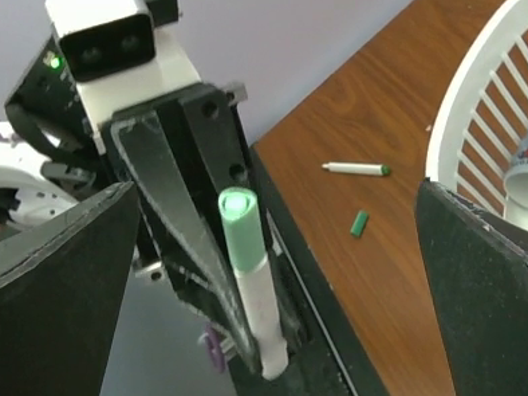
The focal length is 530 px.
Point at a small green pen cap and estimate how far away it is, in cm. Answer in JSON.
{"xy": [237, 203], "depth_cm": 16.5}
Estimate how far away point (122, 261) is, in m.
0.132
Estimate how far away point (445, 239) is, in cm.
12.1
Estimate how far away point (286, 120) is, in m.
0.864
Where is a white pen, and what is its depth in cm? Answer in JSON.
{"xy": [337, 167], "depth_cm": 72.7}
